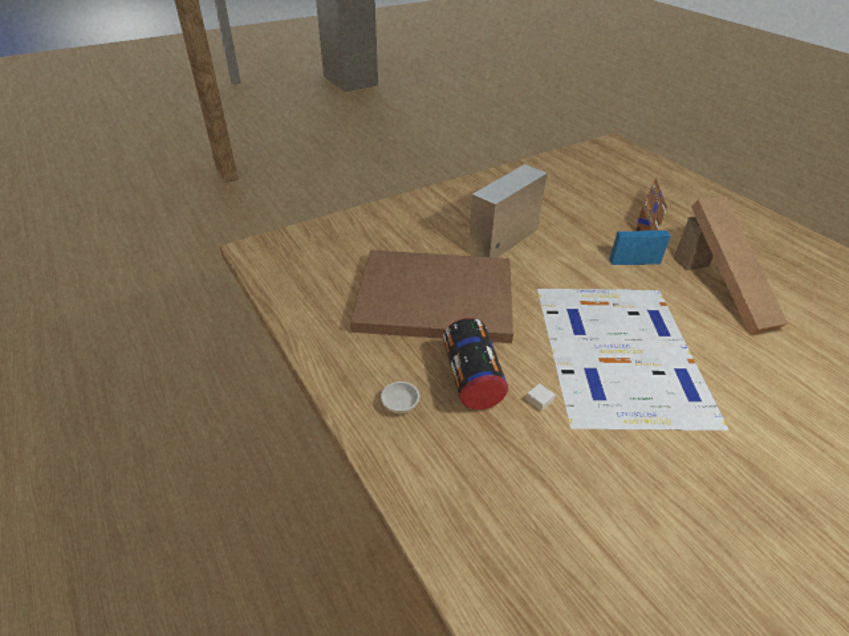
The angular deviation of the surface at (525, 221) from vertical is 0°.
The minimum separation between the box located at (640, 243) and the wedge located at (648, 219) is 69 mm.
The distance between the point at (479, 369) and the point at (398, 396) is 123 mm.
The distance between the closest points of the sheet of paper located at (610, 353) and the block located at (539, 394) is 15 mm.
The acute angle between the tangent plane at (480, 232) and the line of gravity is 0°.
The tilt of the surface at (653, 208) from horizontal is 56°.
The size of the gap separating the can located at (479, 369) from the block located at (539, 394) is 33 mm.
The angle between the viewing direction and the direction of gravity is 49°.
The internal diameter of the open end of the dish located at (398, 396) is 47 mm.
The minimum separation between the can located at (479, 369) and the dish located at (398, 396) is 51 mm.
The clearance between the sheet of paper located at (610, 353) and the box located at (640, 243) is 71 mm.
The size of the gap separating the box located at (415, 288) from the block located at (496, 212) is 9 mm.
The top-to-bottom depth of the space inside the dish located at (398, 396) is 11 mm.
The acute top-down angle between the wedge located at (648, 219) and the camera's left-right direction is 62°.
